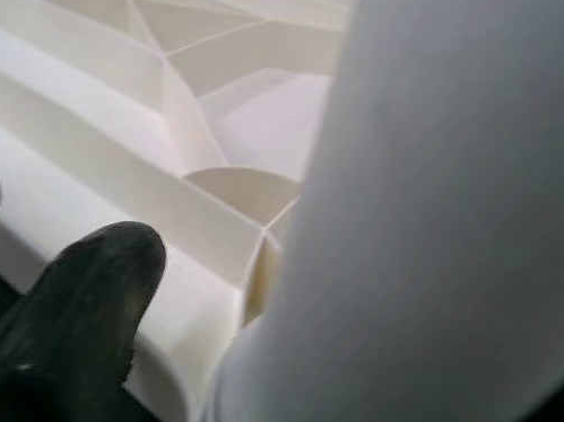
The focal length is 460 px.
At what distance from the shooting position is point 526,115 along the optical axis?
56 millimetres

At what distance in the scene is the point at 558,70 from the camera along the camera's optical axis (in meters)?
0.055

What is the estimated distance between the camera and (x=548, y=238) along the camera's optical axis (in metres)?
0.061

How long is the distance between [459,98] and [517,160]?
0.010m

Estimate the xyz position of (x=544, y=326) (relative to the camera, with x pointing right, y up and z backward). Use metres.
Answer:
(0.036, -0.016, -0.067)

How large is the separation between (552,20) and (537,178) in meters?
0.019

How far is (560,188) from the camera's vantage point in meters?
0.058

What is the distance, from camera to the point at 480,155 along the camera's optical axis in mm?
59

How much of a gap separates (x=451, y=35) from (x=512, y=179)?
0.067ft

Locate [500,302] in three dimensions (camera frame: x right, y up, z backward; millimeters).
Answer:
(29, -12, -64)

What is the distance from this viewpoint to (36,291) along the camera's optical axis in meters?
0.066

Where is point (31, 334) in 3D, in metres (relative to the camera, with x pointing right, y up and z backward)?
(-0.033, -0.016, -0.058)

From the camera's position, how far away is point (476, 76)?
5.8 centimetres

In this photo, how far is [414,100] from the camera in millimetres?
63

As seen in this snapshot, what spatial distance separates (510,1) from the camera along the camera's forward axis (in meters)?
0.057
